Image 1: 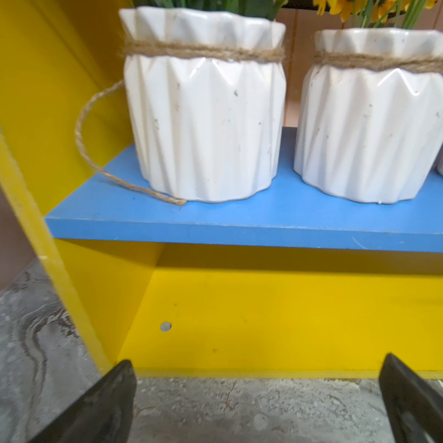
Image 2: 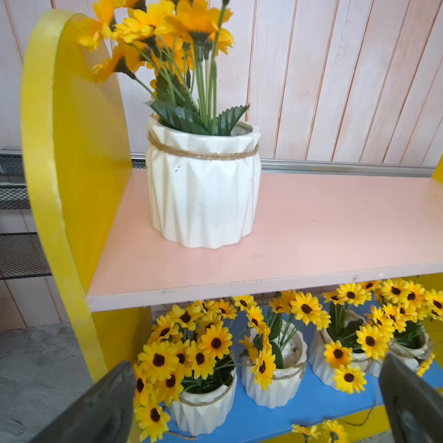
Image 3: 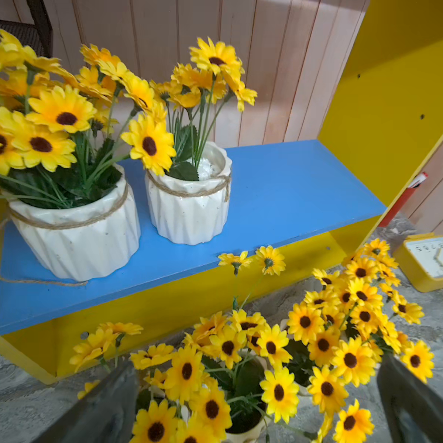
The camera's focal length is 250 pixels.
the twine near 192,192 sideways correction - left by 6.1 centimetres
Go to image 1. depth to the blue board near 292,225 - 12.5 centimetres
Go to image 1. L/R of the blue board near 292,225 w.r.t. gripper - right
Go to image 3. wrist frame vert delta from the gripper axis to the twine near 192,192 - up by 0.9 centimetres
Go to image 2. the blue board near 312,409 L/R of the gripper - right
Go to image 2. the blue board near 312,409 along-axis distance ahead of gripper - 14.6 centimetres
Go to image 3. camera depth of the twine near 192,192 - 23.4 centimetres
